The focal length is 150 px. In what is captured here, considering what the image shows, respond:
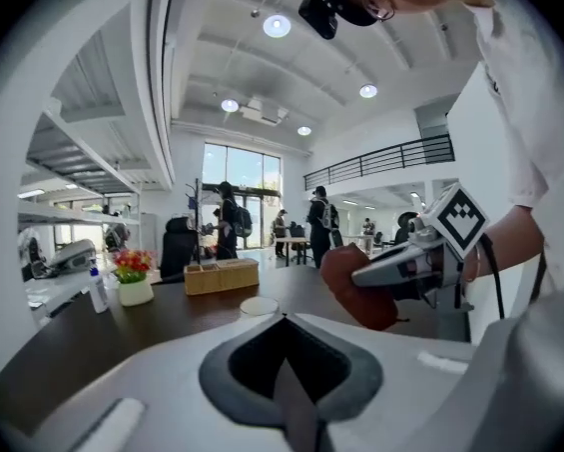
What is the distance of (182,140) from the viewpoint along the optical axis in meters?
4.059

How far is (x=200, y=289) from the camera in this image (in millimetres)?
490

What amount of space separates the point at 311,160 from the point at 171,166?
5.258 m

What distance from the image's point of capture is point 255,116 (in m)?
4.505

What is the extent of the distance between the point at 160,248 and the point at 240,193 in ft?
10.675

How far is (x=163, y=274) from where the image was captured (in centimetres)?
127.6

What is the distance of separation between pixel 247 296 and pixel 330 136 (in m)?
6.421

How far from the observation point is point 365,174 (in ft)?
14.435

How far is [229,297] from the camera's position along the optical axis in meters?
0.496

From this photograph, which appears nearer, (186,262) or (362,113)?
(186,262)

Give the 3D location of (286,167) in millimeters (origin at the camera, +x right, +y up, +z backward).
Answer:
(210, 2474, -6170)

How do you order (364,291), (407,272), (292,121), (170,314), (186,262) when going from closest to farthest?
(407,272) → (364,291) → (170,314) → (186,262) → (292,121)

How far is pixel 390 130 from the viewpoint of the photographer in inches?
139.90

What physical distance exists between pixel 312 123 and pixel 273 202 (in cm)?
365.6

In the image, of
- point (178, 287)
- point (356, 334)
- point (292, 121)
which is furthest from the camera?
point (292, 121)

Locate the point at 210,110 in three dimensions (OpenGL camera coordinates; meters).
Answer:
(-2.414, 3.983, -4.212)

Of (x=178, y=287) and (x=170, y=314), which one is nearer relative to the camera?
(x=170, y=314)

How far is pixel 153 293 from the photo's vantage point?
1.477ft

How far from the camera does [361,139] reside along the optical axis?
4362 mm

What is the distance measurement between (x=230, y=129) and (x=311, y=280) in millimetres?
5638

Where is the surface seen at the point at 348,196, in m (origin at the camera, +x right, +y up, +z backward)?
(2.516, 1.142, -5.385)

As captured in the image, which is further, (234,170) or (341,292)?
(234,170)

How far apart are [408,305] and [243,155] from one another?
622.9 centimetres
